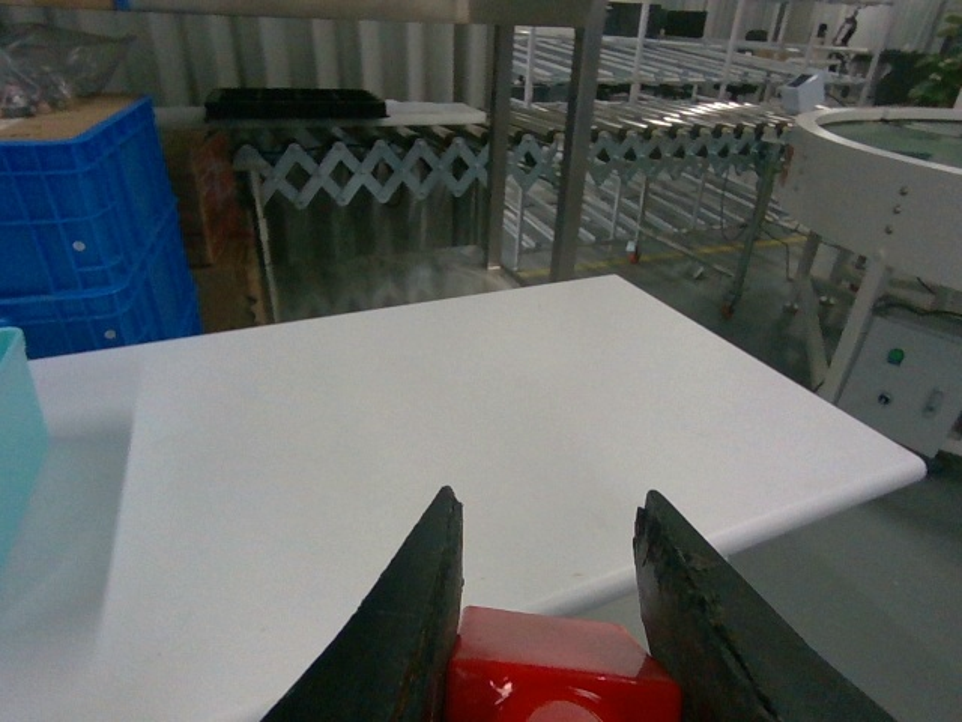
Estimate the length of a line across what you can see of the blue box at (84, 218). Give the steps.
Physical span ≈ 16.2 cm
Endpoints: (76, 136), (91, 288)
Apparent span = √((91 − 76)² + (288 − 136)²) = 153 px
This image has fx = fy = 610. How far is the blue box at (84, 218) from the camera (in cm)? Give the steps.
Distance from the camera = focal length × physical span ÷ apparent span = 610 × 16.2 ÷ 153 = 64.6 cm
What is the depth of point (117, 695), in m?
0.339
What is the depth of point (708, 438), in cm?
58.0
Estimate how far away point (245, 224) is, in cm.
132.7
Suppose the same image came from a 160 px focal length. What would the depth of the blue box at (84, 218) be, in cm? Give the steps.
Distance from the camera = focal length × physical span ÷ apparent span = 160 × 16.2 ÷ 153 = 16.9 cm
